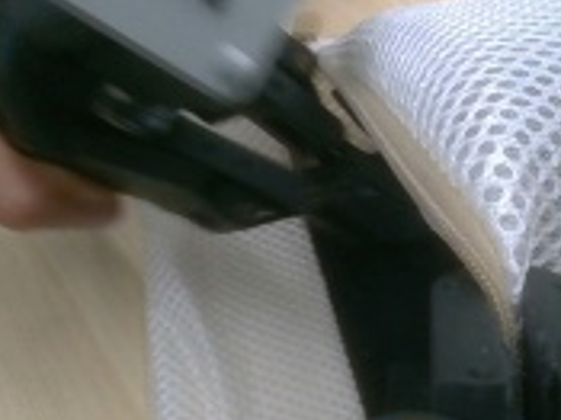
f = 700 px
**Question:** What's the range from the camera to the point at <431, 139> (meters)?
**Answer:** Roughly 0.144 m from the viewpoint.

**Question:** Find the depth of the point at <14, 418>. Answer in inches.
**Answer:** Maybe 9.9 in.

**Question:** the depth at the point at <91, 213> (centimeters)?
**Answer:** It's 20.4 cm away.

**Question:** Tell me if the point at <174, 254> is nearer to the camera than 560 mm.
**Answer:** Yes.

